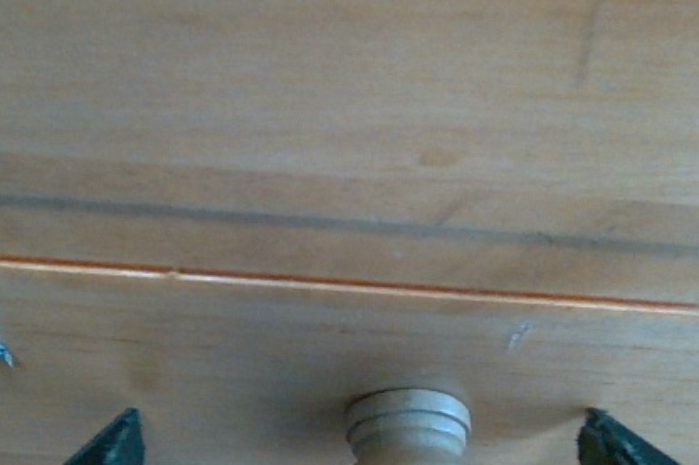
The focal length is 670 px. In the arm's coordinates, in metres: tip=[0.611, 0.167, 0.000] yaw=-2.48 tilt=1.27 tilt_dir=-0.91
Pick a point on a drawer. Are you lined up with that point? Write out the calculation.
Drawer: pixel (195, 370)
Going straight down, the gripper lands at: (348, 424)
Gap right in the picture ≈ -0.022 m
Gap up in the picture ≈ 0.001 m
Picture right, in the arm's axes = (cos(yaw), sin(yaw)) = (cos(-2.48), sin(-2.48)) = (-0.789, -0.614)
Picture up, in the arm's axes = (-sin(yaw), cos(yaw)) = (0.614, -0.789)
Move = gap right × picture right + gap up × picture up = -0.022 × (-0.789, -0.614) + 0.001 × (0.614, -0.789) = (0.018, 0.013) m
Target = tip + move = (0.611, 0.167) + (0.018, 0.013) = (0.629, 0.180) m
Distance to move = √(0.018² + 0.013²) = 0.022 m
Lined up (within 0.02 m)? 0.022 ≥ 0.02, so no
